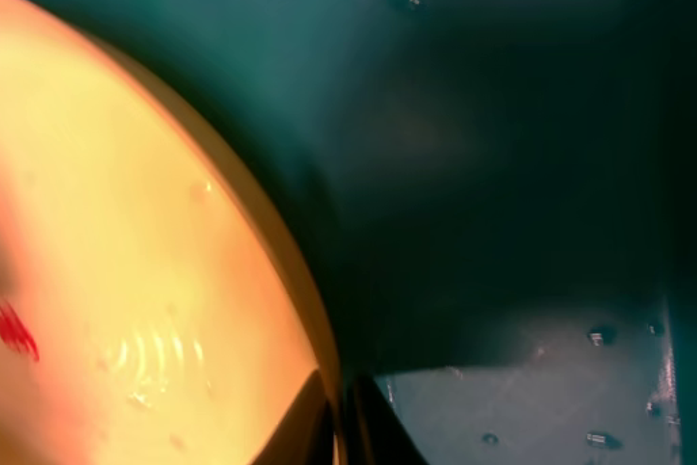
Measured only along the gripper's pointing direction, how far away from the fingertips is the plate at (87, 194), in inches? That'd be 1.3in.
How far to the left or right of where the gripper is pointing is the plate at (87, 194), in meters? That's 0.065m left.
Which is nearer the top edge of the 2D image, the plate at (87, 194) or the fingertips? The plate at (87, 194) is closer to the top edge than the fingertips.
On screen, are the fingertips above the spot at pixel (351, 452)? Yes.
